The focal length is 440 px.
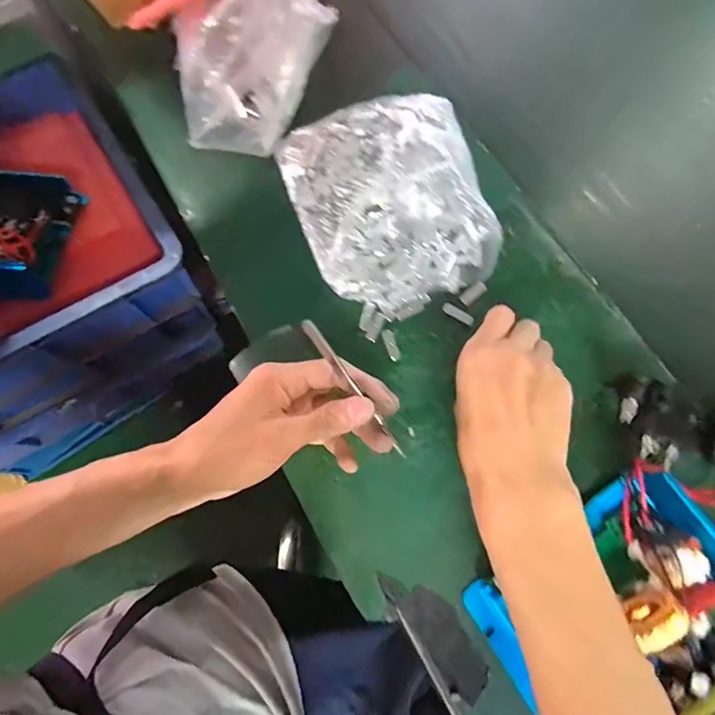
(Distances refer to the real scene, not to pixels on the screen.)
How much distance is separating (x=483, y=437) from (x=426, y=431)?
0.097 meters

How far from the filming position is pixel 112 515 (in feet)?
0.885

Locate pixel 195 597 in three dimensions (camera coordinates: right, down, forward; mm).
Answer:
(-144, 213, 395)

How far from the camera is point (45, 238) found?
567 mm

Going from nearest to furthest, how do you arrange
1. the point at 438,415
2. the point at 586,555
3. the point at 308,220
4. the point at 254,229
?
1. the point at 586,555
2. the point at 438,415
3. the point at 308,220
4. the point at 254,229

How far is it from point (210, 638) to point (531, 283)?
409 millimetres

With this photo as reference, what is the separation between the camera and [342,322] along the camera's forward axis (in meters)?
0.380

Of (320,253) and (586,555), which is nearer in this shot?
(586,555)

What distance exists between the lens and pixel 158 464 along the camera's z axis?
0.879 feet

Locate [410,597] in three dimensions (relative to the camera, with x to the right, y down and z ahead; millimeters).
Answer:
(38, 173, 321)

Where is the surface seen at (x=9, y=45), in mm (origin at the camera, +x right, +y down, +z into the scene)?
(-468, -419, 597)

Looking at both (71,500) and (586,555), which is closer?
(586,555)

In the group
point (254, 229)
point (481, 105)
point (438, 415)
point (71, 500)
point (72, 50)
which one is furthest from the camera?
point (481, 105)

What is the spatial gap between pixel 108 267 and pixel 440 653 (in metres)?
0.611

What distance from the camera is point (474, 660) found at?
0.308 metres

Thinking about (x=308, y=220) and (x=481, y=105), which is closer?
(x=308, y=220)

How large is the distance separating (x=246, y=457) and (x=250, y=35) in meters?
0.351

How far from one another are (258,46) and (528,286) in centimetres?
31.3

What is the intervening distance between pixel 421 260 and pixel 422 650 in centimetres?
30.2

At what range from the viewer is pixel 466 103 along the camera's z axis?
1169 millimetres

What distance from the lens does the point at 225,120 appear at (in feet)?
1.220

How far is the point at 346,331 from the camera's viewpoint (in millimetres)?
379

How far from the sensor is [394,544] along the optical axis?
1.089 feet
